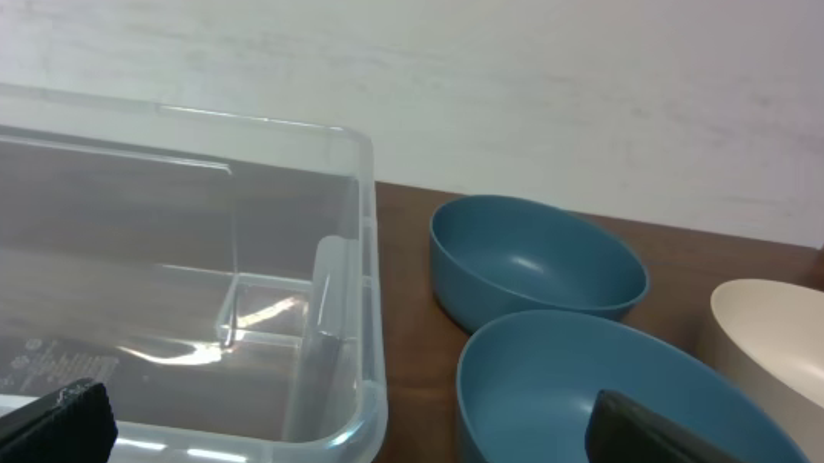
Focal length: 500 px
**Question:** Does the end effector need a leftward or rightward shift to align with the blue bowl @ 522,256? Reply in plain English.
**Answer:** The blue bowl @ 522,256 lies to the gripper's right.

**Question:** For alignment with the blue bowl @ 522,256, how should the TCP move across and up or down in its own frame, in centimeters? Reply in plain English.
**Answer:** To line the gripper up with the blue bowl @ 522,256 in its own frame, it should move 16.8 cm right and 13.4 cm down.

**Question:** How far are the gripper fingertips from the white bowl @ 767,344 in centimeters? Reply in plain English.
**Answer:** Right now, the white bowl @ 767,344 is 44.7 cm from the gripper tips.

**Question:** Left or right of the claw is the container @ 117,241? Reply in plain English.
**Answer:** To bring the tool in line with the container @ 117,241, nudge it left.

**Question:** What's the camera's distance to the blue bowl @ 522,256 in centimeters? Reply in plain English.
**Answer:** The distance from the camera to the blue bowl @ 522,256 is 47.0 cm.

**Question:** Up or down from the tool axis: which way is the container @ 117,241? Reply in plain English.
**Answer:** For pointing at the container @ 117,241, the required vertical shift in the gripper frame is down.

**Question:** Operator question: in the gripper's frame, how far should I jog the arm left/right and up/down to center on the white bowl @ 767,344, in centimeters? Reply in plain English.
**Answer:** In the end effector's frame, pointing the fingers straight at the white bowl @ 767,344 calls for a shift of 33.3 cm right and 16.1 cm down.

